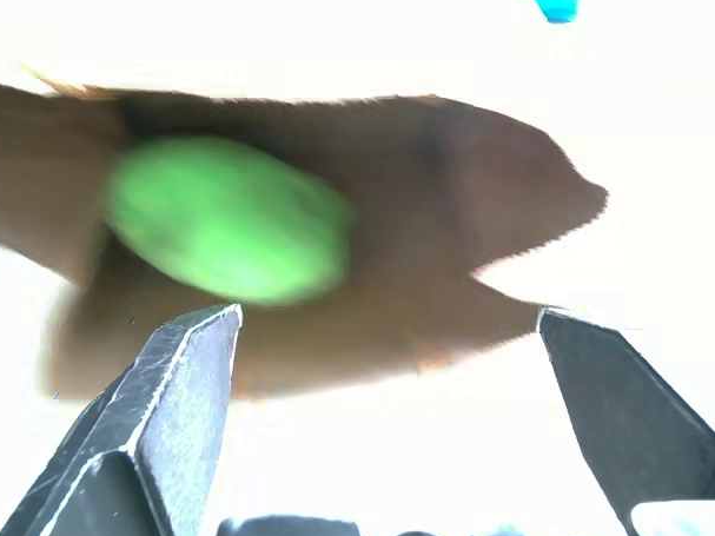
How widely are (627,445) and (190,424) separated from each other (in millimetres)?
71

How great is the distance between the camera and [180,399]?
6.9 centimetres

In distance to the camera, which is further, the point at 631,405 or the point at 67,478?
the point at 631,405

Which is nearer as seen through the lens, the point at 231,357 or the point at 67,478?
the point at 67,478

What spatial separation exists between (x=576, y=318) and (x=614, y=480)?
0.029m

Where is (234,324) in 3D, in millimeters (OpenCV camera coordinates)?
(-26, 12, 100)

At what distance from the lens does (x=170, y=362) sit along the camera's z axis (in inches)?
2.75

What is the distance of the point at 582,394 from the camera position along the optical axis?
89 millimetres

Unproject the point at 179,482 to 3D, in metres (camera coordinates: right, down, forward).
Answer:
(-0.026, 0.032, 0.068)

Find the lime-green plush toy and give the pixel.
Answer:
[226, 219]

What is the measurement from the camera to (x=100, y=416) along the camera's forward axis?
0.061 metres

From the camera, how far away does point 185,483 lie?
0.070 meters

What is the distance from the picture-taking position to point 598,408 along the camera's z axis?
8.3 centimetres

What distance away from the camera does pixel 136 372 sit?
0.068 metres

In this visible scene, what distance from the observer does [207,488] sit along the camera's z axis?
8.1cm
